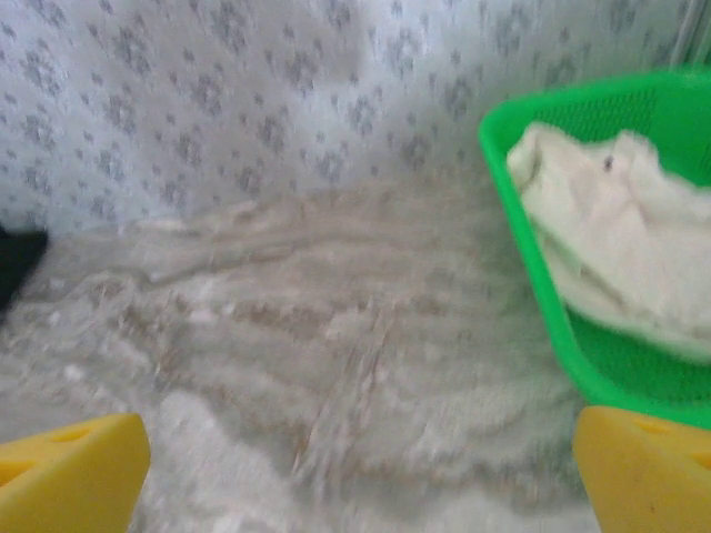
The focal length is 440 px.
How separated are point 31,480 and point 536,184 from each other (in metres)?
0.44

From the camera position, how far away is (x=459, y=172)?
0.57 m

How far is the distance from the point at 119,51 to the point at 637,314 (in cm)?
57.4

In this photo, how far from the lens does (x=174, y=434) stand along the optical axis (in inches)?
16.02

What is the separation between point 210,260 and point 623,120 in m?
0.52

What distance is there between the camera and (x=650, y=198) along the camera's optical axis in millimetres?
390

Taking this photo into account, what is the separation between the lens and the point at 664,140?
483mm

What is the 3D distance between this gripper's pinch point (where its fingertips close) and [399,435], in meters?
0.29

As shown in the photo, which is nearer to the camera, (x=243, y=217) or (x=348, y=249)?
(x=348, y=249)

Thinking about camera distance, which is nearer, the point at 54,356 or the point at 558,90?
the point at 558,90

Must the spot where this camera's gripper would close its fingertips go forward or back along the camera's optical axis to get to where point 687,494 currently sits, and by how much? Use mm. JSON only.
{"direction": "back", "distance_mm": 29}

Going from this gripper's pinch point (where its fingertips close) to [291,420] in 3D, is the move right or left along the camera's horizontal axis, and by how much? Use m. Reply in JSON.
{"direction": "left", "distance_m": 0.060}

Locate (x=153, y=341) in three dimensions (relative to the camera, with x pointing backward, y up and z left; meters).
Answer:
(-0.489, -0.084, 0.230)

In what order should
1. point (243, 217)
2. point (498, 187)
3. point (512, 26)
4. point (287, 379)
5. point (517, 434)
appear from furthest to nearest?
point (243, 217) → point (512, 26) → point (287, 379) → point (498, 187) → point (517, 434)

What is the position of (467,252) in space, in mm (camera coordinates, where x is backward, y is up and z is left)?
(-479, 16, -121)

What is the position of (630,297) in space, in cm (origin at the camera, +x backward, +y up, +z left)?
(-35.9, -2.5, -22.8)

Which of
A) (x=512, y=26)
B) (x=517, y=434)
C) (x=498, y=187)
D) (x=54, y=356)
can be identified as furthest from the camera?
(x=54, y=356)

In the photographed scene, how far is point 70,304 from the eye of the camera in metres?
0.56

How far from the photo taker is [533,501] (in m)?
0.31

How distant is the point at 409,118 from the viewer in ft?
1.74

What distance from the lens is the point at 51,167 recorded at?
582 mm

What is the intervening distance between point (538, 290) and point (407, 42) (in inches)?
12.16

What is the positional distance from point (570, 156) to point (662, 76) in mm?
155

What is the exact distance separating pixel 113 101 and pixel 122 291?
0.23m

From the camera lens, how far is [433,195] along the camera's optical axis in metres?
0.55

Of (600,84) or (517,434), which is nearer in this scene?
(517,434)

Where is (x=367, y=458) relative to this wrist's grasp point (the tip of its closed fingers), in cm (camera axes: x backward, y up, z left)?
(-26.3, -12.2, -0.7)
